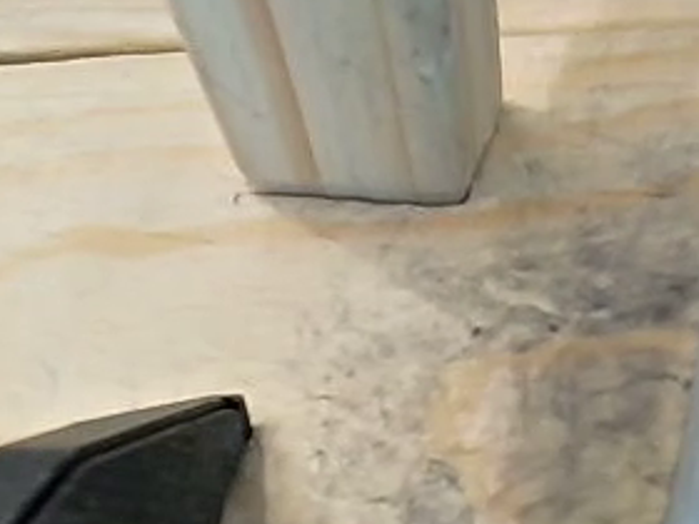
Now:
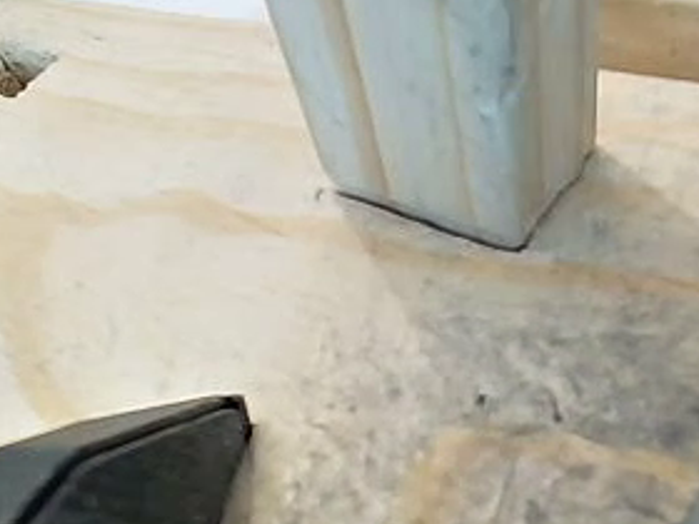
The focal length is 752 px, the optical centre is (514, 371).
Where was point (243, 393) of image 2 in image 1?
moved
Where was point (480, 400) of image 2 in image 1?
moved
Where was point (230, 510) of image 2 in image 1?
moved
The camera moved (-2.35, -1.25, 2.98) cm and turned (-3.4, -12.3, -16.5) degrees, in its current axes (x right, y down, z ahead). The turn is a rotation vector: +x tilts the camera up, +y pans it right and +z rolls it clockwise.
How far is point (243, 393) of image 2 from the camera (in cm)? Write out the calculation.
Same point in image 1: it moved, so can't triangulate
Depth by eye ≈ 10.2 cm
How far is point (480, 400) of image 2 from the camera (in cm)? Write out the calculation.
Same point in image 1: it moved, so can't triangulate
Depth by eye ≈ 8.9 cm
